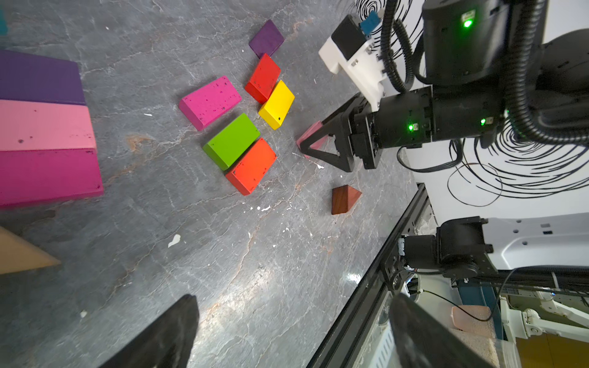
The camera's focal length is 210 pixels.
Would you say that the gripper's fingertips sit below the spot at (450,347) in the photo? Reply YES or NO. NO
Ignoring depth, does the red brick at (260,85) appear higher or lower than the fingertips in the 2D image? higher
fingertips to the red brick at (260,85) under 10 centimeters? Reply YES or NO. NO
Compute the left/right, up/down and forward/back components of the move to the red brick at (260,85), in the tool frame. left: 3.9 centimeters; up: 7.7 centimeters; forward: 22.0 centimeters
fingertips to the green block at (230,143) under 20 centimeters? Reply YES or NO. YES
